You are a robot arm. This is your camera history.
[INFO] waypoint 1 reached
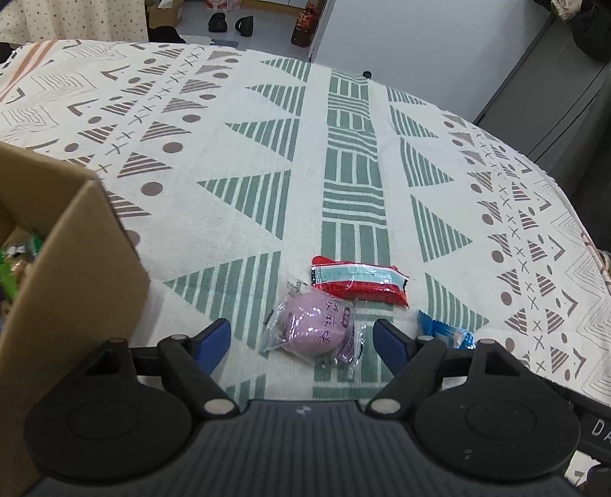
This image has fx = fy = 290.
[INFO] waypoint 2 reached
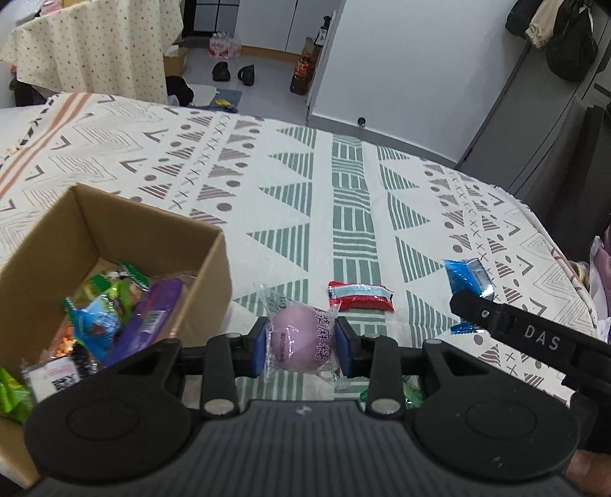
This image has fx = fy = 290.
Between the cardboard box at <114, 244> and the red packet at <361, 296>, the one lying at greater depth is the red packet.
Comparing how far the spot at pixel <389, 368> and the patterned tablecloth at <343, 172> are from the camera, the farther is the patterned tablecloth at <343, 172>.
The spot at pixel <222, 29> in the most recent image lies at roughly 217.0 cm from the camera.
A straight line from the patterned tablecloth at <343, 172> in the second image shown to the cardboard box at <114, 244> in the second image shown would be 33.8 cm long.
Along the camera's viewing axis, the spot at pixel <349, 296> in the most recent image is 28.3 cm out.
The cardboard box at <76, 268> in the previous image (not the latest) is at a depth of 7.3 cm.
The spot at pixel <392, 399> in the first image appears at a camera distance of 6.2 cm.
